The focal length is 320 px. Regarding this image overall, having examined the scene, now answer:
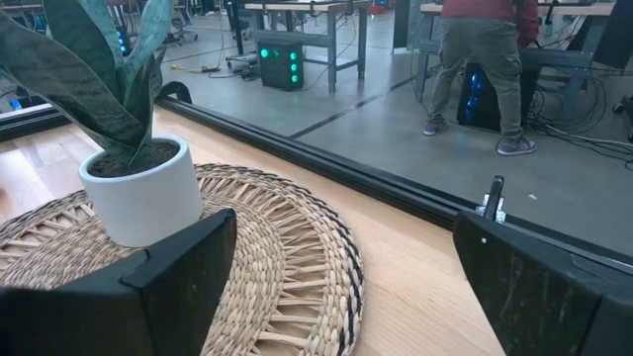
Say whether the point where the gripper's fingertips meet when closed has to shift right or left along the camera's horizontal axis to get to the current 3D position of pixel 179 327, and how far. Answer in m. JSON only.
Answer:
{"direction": "left", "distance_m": 0.043}

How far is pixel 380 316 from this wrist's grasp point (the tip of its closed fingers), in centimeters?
15.8

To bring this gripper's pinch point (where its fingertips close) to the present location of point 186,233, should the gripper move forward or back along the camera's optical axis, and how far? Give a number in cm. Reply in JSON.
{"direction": "back", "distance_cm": 2.2}

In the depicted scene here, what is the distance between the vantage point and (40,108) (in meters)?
0.637

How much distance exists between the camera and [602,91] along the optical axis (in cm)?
263.3

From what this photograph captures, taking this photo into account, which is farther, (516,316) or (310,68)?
(310,68)

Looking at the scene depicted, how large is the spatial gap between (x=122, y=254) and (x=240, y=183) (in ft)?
0.492

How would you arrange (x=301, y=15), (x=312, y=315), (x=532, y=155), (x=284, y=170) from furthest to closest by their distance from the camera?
1. (x=301, y=15)
2. (x=532, y=155)
3. (x=284, y=170)
4. (x=312, y=315)

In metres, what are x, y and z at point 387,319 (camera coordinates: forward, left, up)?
(0.235, -0.053, -0.107)

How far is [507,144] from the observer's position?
2037mm

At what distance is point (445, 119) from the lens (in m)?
2.490

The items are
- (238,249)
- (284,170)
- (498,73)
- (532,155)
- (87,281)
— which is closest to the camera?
(87,281)

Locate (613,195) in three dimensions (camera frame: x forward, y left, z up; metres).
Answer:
(1.683, -1.595, -0.105)

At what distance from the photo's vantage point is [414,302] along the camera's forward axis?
24.7 centimetres

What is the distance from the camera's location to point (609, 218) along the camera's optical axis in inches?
60.38

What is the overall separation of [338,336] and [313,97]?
9.537 ft

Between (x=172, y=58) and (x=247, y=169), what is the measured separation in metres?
4.762

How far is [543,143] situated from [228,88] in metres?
2.844

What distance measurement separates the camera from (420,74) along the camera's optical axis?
2696mm

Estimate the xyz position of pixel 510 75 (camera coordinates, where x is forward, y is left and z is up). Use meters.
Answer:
(1.802, -1.116, 0.573)

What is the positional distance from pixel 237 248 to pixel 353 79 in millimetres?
3277

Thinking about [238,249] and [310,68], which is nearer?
[238,249]

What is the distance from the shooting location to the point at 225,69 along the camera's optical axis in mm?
4005

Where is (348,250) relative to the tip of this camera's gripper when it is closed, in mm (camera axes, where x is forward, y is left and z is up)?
(179, -19, -49)

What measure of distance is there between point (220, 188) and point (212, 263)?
30.9 cm

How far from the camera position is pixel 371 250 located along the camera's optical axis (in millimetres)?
294

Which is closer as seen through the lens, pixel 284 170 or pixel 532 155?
pixel 284 170
